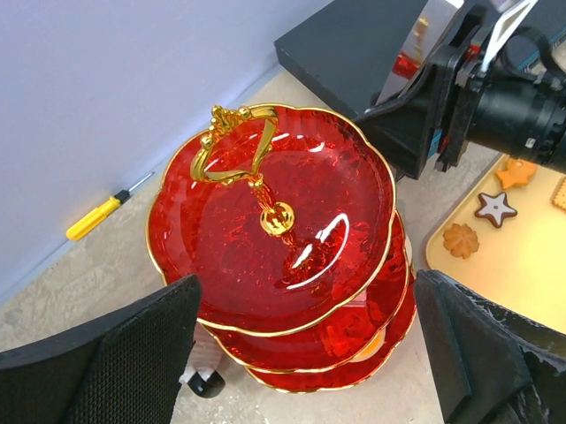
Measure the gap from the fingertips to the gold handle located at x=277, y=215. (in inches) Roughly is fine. I'd put it at 4 in.
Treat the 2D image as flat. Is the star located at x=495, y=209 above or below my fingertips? In the 2D image, the star located at x=495, y=209 is above the fingertips.
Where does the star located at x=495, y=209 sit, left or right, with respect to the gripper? Right, as far as I can tell.
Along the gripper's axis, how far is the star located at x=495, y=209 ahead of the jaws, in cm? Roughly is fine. I'd say 24 cm.
